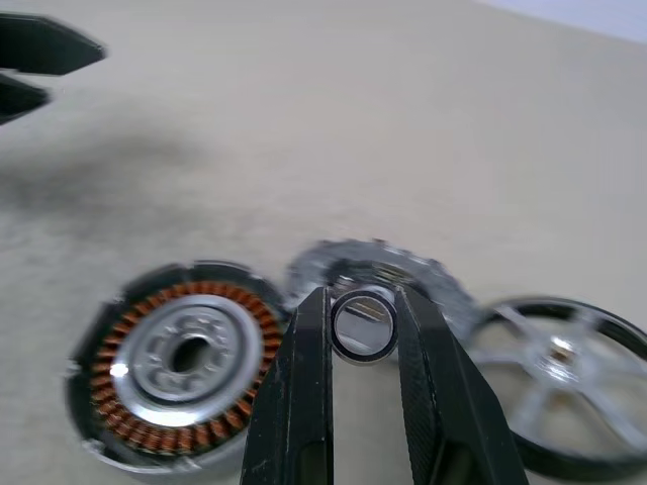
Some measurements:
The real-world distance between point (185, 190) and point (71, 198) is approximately 68 millimetres.
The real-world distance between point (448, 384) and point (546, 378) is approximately 111 millimetres.
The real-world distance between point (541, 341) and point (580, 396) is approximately 24 millimetres.
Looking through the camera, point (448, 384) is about 68 millimetres away.
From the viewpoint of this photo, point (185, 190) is 250 millimetres away.
